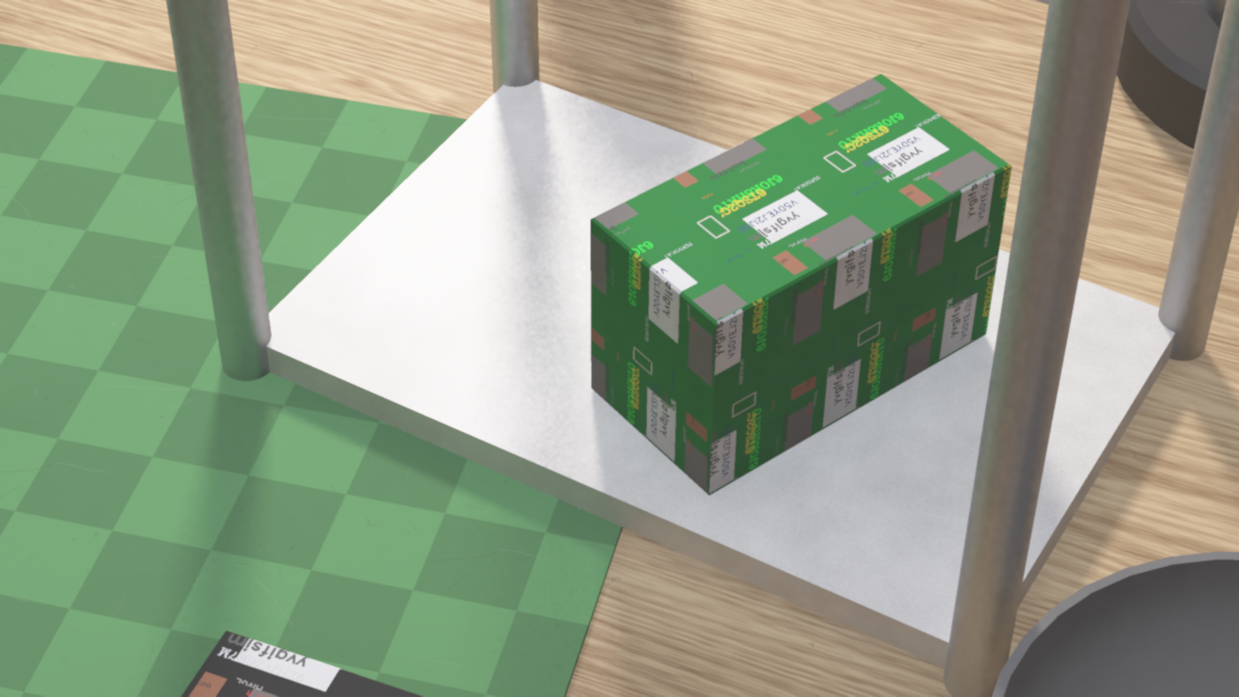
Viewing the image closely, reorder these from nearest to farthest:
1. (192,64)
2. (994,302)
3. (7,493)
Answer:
1. (192,64)
2. (7,493)
3. (994,302)

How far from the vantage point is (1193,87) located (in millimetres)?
880

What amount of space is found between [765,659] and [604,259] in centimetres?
13.2

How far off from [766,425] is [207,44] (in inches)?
8.18

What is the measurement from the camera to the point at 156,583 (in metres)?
0.739

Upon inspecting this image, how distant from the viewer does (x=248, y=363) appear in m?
0.799

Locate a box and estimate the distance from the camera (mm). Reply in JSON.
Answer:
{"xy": [794, 279], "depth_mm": 713}

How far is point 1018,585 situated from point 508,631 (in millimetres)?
157

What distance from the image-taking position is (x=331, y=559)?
29.40 inches

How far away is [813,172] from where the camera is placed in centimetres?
75.0

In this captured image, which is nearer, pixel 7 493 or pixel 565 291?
pixel 7 493

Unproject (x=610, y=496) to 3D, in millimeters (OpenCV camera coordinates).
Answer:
(-3, 47, 751)

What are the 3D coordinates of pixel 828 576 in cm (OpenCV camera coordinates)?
(6.4, 7.0, 72.7)

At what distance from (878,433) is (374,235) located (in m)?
0.196

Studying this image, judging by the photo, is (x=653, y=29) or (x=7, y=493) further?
(x=653, y=29)

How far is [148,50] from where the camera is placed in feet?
3.094

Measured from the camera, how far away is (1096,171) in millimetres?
571

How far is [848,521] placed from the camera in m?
0.743
